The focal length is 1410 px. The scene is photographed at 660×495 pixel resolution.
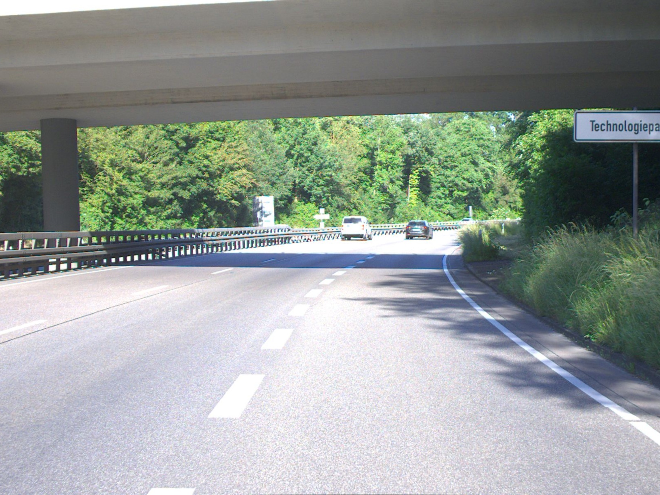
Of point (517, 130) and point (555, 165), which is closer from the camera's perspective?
point (555, 165)

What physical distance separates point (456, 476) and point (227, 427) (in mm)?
2448

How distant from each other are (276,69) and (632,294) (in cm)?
2105

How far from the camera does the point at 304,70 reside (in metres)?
36.4

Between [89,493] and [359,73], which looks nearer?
[89,493]

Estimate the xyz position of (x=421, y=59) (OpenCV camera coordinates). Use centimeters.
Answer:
(227, -463, 3493)

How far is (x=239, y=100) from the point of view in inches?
1730

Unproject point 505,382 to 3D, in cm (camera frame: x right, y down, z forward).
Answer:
(171, 130, 1374)

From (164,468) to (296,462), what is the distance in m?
0.84

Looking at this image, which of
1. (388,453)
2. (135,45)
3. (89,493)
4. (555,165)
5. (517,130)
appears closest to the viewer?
(89,493)

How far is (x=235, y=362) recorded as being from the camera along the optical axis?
50.6 feet

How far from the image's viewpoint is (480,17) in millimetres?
32954

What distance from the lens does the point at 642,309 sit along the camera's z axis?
16.0 meters

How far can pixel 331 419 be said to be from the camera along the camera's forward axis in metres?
11.0

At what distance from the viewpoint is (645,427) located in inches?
425

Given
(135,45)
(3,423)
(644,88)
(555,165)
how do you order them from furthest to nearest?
(555,165), (644,88), (135,45), (3,423)

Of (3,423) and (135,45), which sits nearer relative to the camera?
(3,423)

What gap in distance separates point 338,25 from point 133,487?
2620cm

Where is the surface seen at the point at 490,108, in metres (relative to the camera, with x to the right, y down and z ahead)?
(5.30, -4.55, 46.55)

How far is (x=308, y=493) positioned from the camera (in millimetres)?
8039

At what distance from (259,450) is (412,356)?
6715mm

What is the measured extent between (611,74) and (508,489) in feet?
115

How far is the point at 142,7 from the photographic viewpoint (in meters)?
31.9
